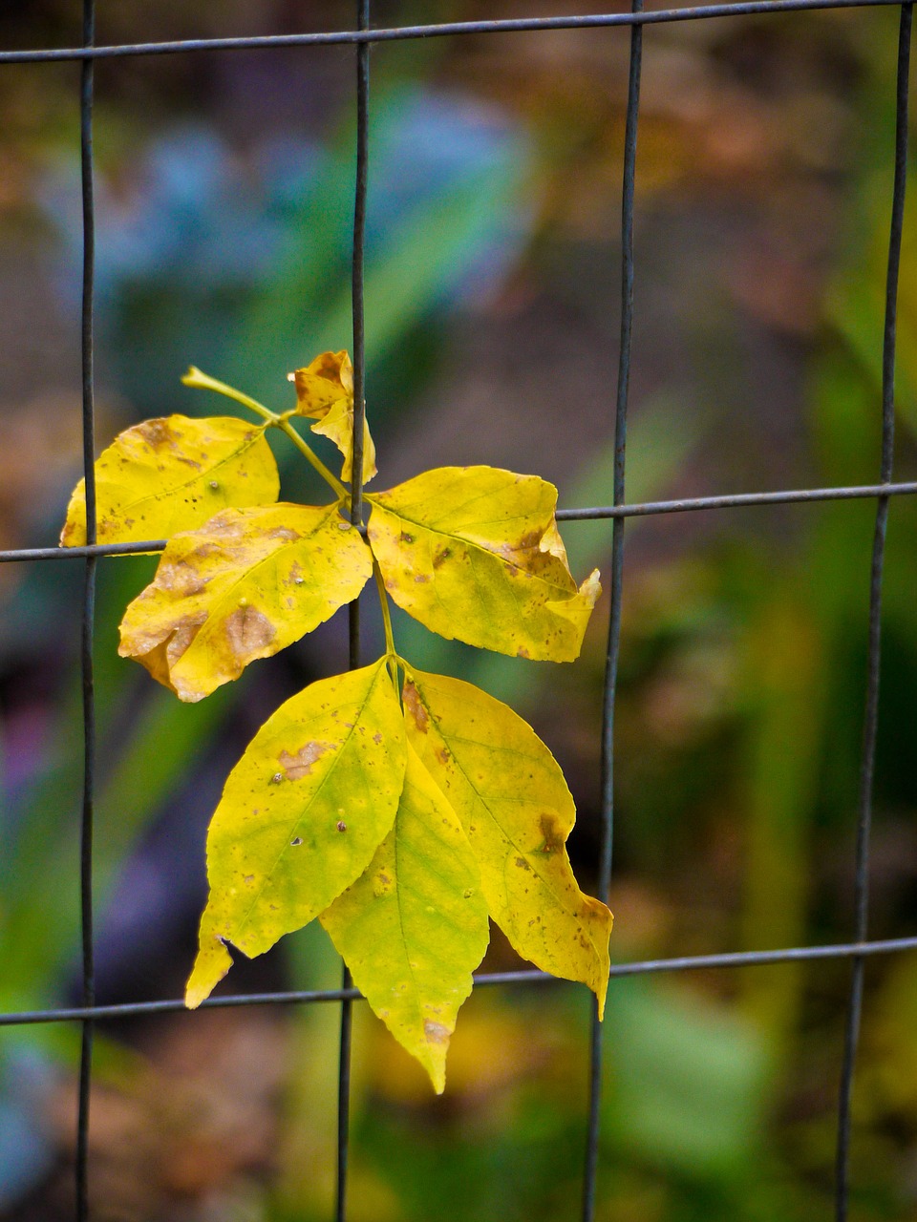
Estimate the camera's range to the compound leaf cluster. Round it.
0.41 m
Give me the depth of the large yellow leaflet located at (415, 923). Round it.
0.41 m
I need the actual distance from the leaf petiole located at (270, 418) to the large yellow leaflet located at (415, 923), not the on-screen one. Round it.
0.11 m
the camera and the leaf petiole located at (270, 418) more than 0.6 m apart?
nope
